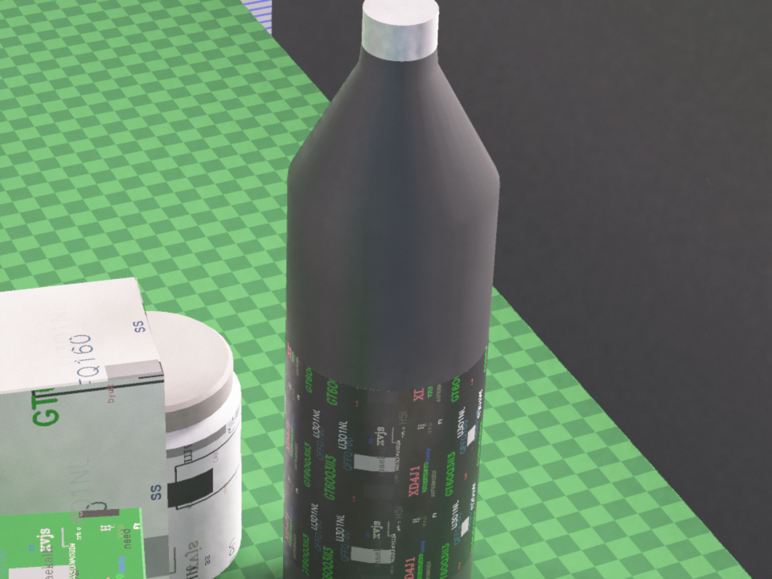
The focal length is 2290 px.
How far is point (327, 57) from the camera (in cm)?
190.0
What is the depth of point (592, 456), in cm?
117.1
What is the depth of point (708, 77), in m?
1.354
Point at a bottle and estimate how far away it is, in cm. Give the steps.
Pixel: (388, 317)
Edges: (286, 288), (491, 291)
Apparent span = √((491 − 286)² + (291 − 288)²) = 205 px
Actual span ≈ 8.6 cm
Distance from the camera = focal length × actual span ÷ apparent span = 2290 × 8.6 ÷ 205 = 96.1 cm
